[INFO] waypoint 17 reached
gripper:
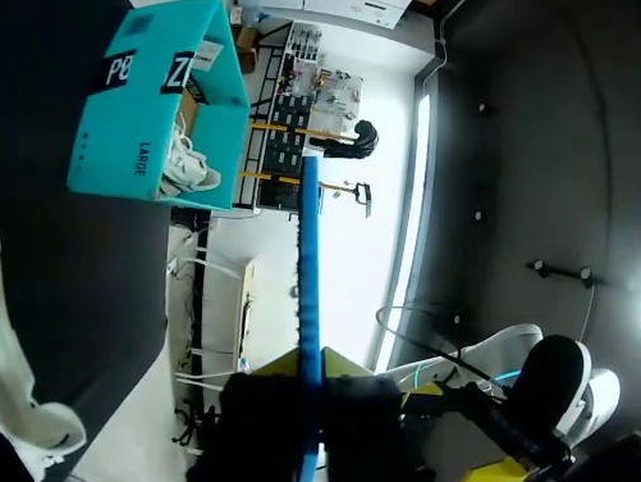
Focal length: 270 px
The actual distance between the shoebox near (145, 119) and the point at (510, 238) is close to 3.2 m.
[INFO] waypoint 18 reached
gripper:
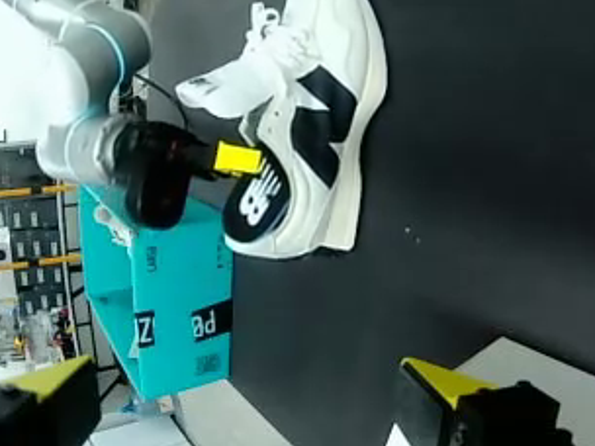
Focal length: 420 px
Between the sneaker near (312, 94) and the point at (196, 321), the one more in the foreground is the sneaker near (312, 94).
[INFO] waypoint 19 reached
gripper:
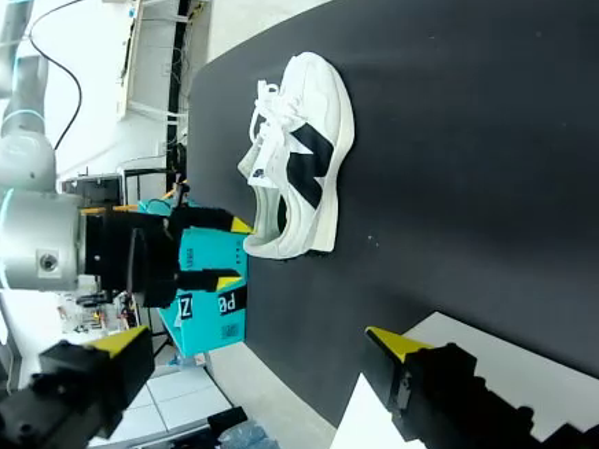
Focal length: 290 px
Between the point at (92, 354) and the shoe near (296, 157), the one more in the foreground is the point at (92, 354).
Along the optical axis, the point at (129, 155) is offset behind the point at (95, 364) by 2.7 m.
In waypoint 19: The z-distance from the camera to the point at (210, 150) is 0.7 m.
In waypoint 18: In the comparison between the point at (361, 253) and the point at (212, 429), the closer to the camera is the point at (361, 253).
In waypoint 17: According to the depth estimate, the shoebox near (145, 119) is 0.2 m from the camera.
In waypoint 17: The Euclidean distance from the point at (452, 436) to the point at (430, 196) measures 3.1 m.
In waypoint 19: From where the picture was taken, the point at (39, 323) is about 2.4 m away.
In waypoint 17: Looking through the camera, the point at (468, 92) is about 3.0 m away.
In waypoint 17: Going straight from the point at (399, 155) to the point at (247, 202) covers 2.0 m.
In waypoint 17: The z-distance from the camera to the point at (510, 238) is 2.5 m.
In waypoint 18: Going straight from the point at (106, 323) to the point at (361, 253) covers 0.6 m.
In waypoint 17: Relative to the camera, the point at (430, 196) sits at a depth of 3.0 m.
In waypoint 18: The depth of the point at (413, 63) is 0.3 m.
